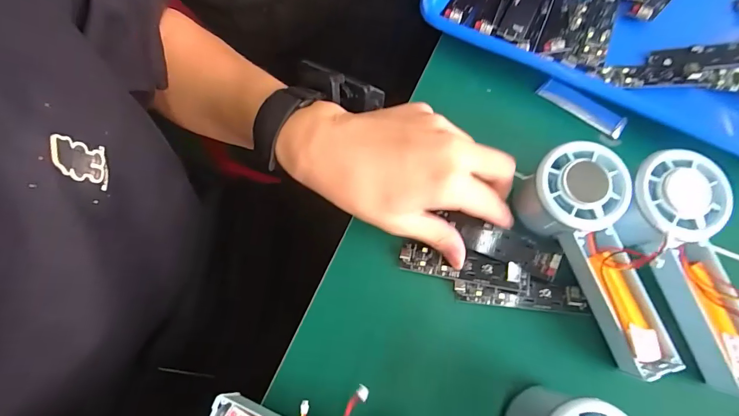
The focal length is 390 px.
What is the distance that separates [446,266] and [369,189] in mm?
90

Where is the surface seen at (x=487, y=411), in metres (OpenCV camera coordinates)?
(0.079, 0.136, 0.259)

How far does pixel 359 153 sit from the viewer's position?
0.24m

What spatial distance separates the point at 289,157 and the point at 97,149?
11.1 centimetres

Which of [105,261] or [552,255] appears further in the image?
[552,255]

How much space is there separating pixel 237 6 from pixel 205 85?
0.19 m

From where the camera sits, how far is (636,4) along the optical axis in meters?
0.34

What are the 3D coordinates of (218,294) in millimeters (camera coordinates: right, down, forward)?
(-154, 88, 396)

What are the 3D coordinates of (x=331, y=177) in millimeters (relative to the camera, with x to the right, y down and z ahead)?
(-24, -19, 242)

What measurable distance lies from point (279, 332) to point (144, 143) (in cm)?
22.2

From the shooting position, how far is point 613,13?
13.63 inches

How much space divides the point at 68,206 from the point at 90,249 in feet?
0.11

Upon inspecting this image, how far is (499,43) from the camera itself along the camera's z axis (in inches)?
12.76

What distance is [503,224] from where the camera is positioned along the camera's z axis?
27.2 cm

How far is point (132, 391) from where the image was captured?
32.5 cm

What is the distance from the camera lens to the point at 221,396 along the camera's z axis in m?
0.25

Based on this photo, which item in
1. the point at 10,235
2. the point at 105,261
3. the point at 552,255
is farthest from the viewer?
the point at 552,255

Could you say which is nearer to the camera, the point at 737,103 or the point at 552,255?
the point at 552,255

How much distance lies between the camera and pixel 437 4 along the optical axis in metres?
0.34

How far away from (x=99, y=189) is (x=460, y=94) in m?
0.28

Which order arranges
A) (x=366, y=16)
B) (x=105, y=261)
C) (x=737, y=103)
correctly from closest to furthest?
1. (x=105, y=261)
2. (x=737, y=103)
3. (x=366, y=16)

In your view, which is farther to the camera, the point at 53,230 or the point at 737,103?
the point at 737,103

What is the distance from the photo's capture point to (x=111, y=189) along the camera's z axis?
24.3 centimetres
